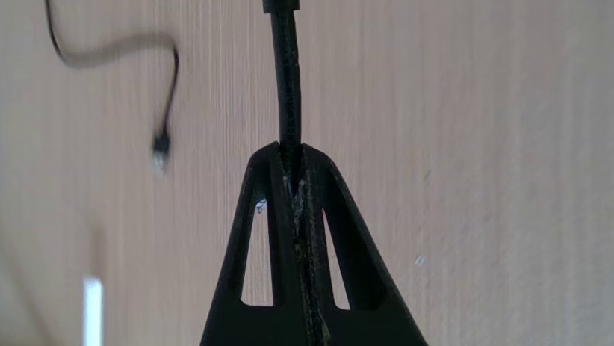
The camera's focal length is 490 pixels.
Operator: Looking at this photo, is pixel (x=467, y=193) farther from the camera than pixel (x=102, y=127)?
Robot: nope
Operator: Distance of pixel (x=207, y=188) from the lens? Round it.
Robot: Pixel (x=207, y=188) sits about 0.36 meters away.
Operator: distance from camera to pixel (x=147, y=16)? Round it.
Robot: It's roughly 0.38 meters from the lens.
